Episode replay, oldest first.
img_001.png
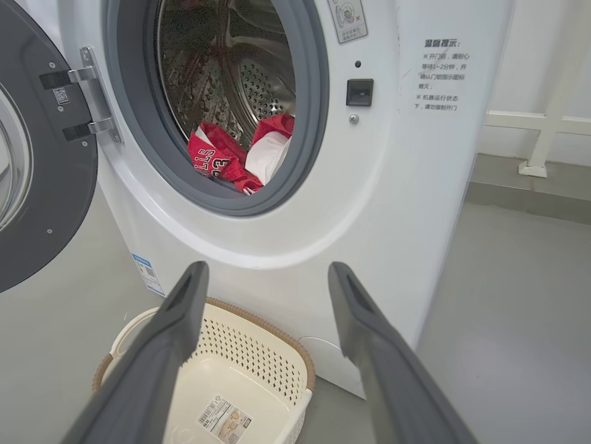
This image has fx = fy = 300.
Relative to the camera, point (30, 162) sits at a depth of 39.5 cm.
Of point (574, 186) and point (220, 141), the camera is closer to point (220, 141).
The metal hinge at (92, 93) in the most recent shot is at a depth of 44.1 cm.
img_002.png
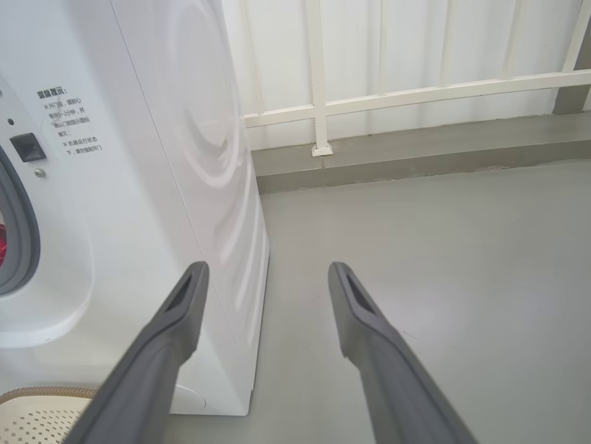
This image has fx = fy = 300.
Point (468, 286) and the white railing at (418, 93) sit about 73.1 cm from each other.
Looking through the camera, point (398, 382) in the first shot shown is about 6.6 cm away.
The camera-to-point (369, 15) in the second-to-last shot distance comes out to 25.3 cm.
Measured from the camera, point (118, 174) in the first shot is 51.2 cm away.
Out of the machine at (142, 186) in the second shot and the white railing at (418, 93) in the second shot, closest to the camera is the machine.
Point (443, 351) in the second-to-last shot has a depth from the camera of 59.2 cm.
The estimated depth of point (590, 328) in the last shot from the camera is 56.5 cm.
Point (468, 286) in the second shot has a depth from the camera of 67.9 cm.
